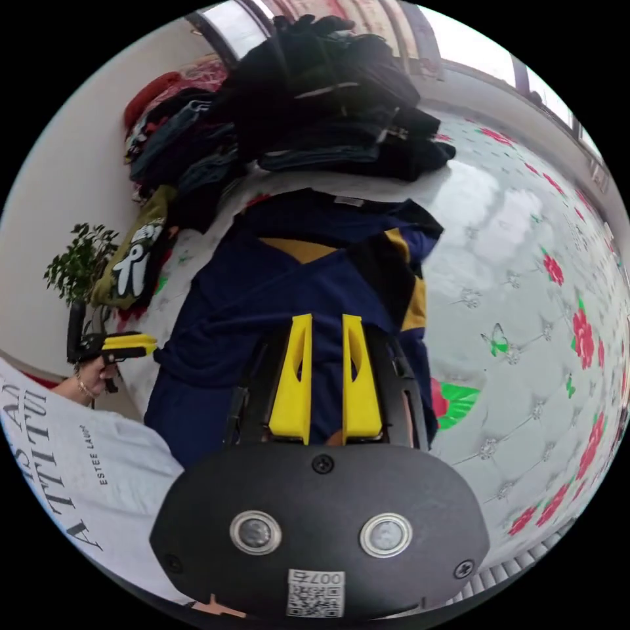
Quick sanity check: the surface at <203, 280> more than 60 cm out from the camera?
Answer: No
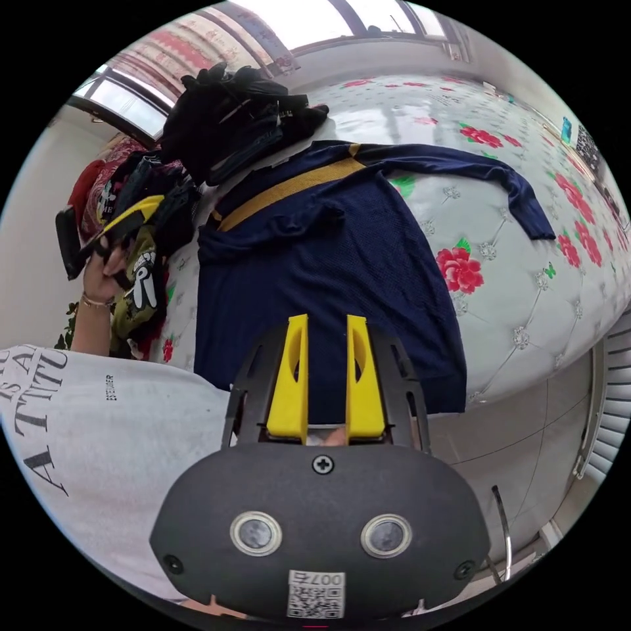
Quick sanity check: the surface at <338, 254> more than 20 cm out from the camera?
Answer: Yes
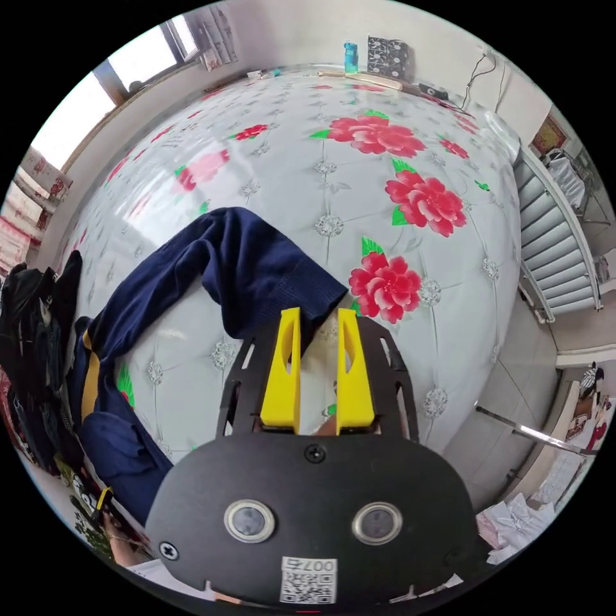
Quick sanity check: the surface at <319, 214> more than 10 cm out from the camera?
Answer: Yes
